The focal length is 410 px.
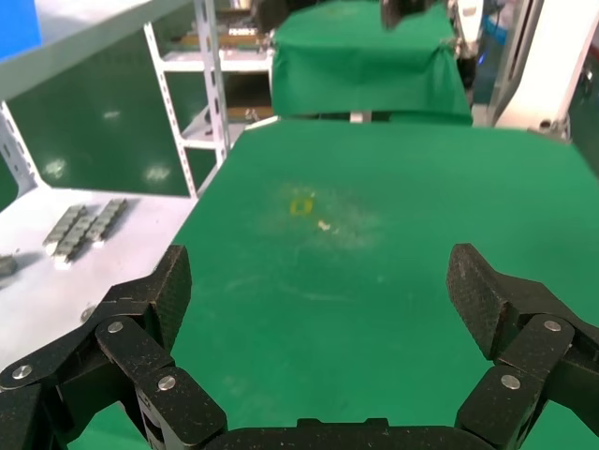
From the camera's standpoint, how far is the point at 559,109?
66.43 inches

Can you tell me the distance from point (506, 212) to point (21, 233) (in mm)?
862

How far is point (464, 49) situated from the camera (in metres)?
1.40

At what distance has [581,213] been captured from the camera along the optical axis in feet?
1.90

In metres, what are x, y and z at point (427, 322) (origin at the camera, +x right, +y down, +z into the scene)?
(0.136, 0.105, 0.437)

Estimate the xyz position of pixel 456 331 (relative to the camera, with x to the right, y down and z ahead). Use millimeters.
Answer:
(164, 111, 427)

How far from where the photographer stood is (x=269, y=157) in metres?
0.72

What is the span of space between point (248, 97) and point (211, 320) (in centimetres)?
157.2

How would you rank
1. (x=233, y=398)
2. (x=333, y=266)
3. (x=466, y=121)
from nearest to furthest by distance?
(x=233, y=398) < (x=333, y=266) < (x=466, y=121)

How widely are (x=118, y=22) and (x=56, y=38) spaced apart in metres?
0.08

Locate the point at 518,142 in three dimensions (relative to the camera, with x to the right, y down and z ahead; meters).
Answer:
(0.399, -0.151, 0.749)

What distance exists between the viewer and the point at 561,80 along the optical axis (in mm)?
1627

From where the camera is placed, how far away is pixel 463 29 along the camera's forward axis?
140.4 cm

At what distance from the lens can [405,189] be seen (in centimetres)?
63.6

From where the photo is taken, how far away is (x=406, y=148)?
0.74m

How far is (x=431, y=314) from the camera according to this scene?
0.45m

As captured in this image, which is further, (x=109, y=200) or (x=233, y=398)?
(x=109, y=200)

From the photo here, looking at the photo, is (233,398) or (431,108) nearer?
(233,398)

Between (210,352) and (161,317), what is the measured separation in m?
0.32

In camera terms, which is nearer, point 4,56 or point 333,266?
point 4,56

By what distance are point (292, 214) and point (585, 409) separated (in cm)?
50.4

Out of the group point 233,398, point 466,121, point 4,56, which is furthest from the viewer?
point 466,121

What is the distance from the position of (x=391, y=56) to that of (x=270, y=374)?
1.15 meters
